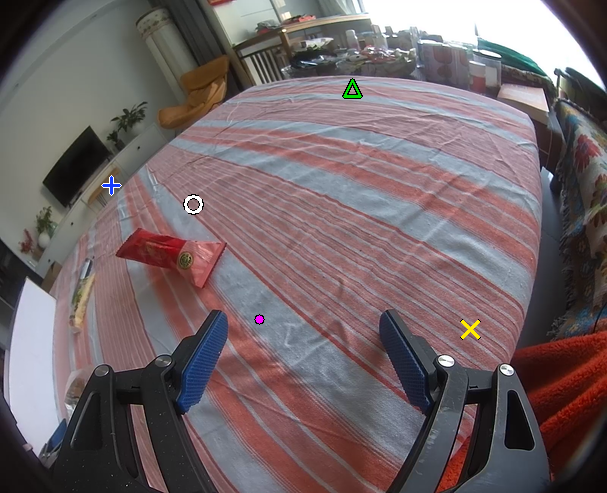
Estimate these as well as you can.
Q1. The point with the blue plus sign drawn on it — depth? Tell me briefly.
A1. About 187.6 cm.

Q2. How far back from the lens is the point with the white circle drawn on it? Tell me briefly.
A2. Close to 24.6 cm.

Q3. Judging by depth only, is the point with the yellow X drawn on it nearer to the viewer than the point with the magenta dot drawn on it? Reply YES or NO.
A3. YES

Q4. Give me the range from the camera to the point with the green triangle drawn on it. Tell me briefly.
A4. That's 32.1 cm.

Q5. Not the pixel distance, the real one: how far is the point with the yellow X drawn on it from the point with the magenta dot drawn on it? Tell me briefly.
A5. ~12.3 cm

